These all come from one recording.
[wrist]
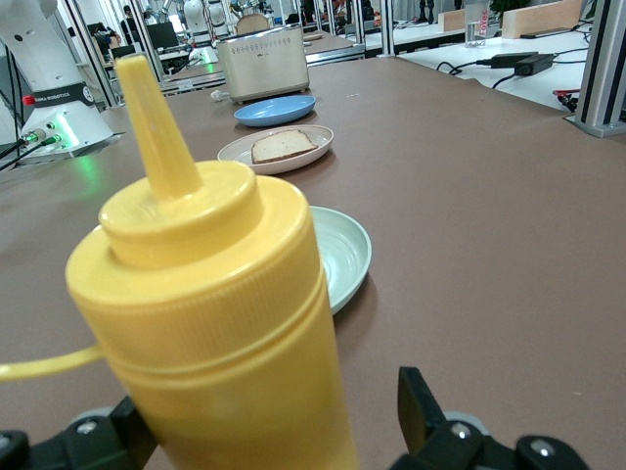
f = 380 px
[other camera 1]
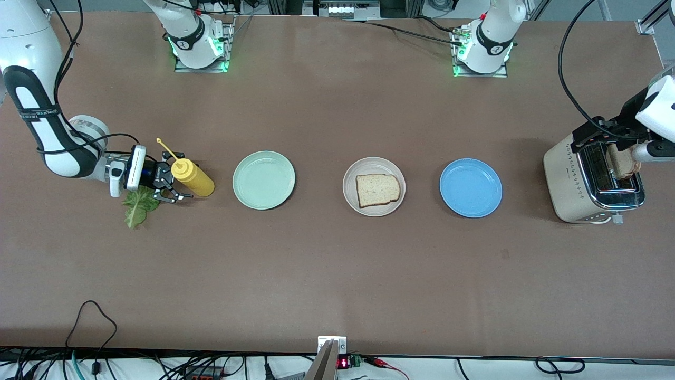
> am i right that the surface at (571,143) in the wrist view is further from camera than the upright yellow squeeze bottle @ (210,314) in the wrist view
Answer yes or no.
yes
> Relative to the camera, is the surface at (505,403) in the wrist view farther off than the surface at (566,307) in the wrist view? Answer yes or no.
no
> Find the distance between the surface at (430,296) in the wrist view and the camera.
0.299 m
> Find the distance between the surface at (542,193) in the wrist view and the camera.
0.408 m
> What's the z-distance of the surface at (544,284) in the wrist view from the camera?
0.289 m
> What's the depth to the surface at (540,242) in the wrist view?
0.336 m
